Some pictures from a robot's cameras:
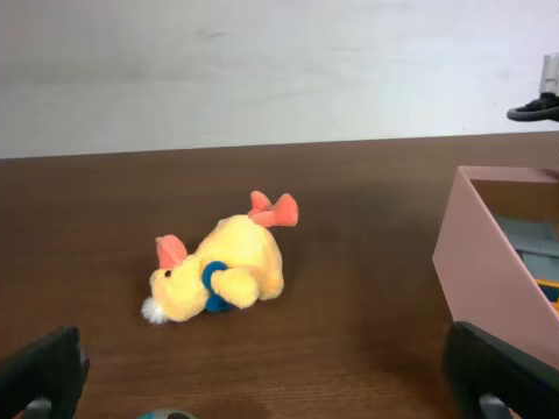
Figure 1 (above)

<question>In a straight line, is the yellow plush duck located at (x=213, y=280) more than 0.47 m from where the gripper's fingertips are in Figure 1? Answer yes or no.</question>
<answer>no</answer>
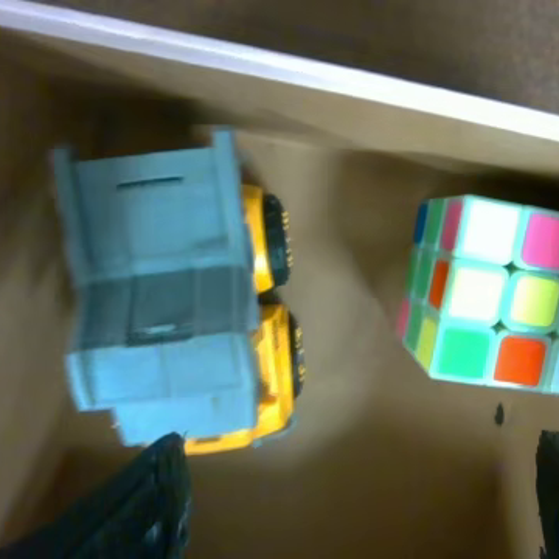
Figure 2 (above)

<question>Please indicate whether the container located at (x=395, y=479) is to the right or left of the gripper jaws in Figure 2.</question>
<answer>right</answer>
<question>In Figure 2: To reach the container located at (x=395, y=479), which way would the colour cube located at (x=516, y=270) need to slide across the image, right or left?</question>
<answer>left</answer>
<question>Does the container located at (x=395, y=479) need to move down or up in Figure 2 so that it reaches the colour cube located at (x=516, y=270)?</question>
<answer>up</answer>
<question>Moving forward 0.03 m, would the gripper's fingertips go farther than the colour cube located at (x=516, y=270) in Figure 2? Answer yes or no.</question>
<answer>no</answer>
